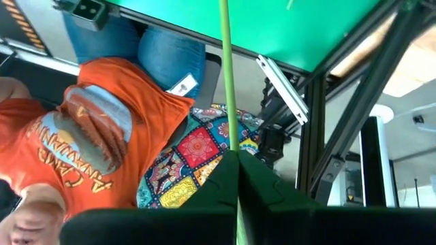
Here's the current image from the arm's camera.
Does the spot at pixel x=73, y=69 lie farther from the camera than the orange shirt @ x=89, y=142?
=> Yes
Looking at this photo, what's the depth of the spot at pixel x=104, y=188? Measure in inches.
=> 30.8 inches
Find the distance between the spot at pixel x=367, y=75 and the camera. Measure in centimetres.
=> 27.7 centimetres
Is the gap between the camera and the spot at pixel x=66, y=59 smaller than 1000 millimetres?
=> No
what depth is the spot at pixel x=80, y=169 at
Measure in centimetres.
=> 74.7 centimetres
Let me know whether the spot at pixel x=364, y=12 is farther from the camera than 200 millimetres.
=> Yes
